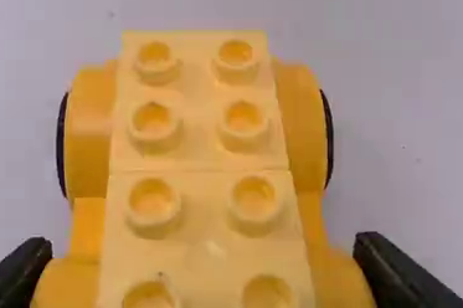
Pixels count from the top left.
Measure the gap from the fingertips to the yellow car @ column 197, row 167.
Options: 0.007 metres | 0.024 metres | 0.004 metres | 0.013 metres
0.024 metres

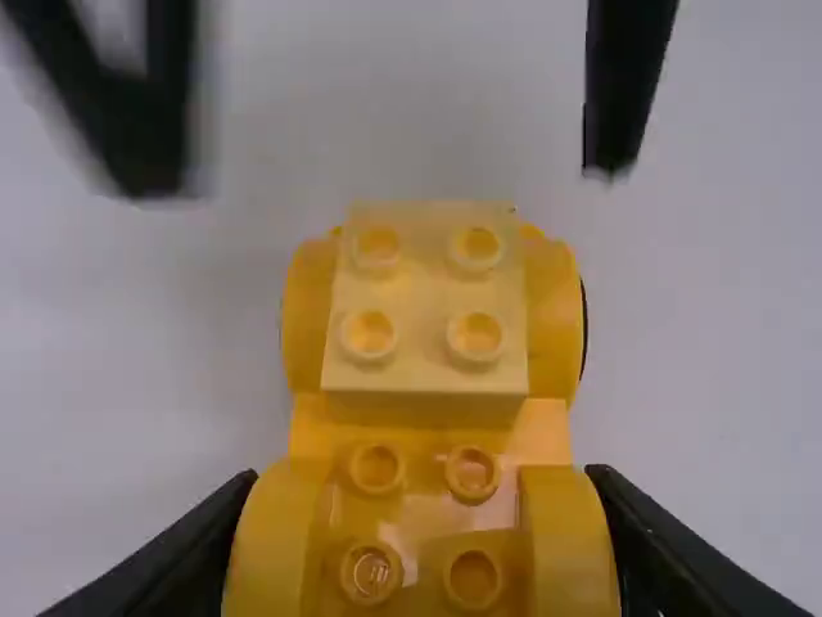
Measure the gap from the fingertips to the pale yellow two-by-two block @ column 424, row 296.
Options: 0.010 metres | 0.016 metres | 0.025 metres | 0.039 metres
0.039 metres

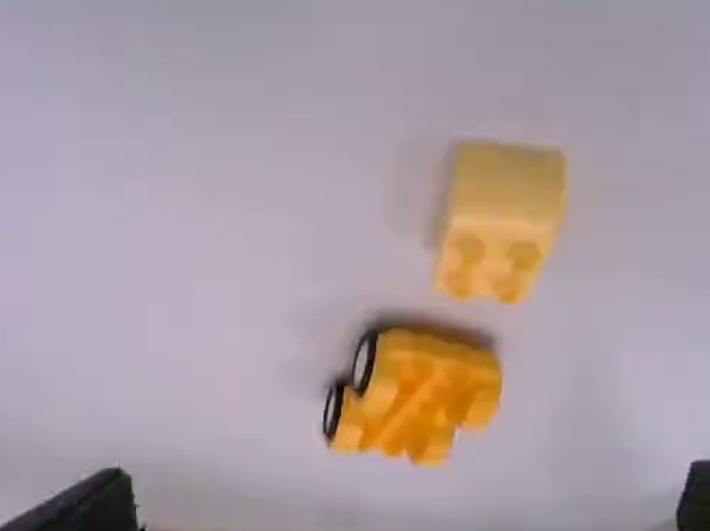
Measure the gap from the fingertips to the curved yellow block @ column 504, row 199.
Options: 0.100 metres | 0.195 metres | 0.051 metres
0.100 metres

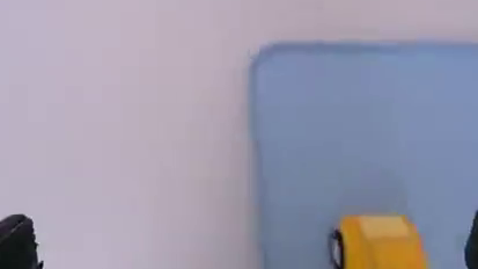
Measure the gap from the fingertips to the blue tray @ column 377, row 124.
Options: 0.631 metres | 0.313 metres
0.313 metres

